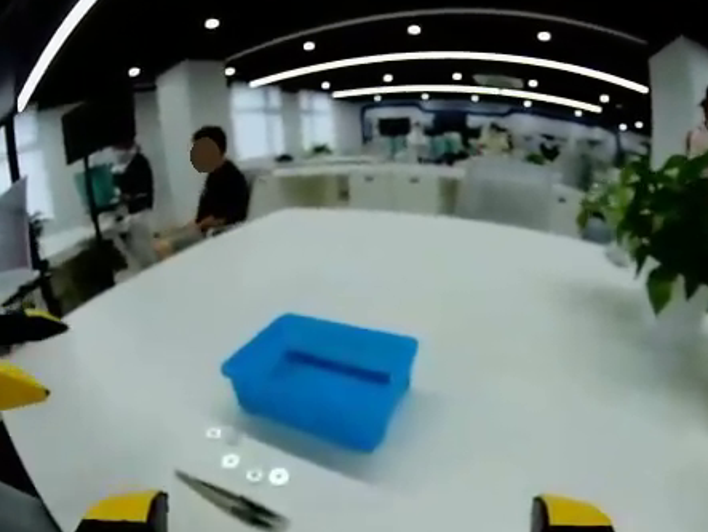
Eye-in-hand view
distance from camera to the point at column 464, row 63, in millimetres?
about 4116 mm
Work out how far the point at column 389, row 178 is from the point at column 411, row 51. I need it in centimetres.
about 230.0 cm
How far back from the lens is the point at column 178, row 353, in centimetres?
about 42.7 cm
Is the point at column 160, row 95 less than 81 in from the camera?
nope
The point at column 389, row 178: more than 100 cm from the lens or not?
yep
